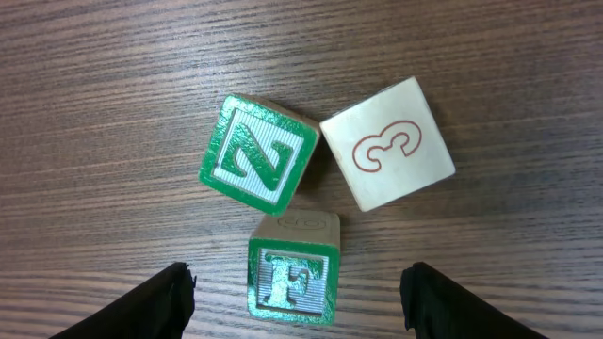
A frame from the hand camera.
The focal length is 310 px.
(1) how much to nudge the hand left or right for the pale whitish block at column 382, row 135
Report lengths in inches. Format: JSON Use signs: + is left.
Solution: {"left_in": -1}
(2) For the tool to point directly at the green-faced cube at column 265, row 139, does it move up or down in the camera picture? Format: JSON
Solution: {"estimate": "up"}
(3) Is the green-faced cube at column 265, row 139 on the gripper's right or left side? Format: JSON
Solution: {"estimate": "left"}
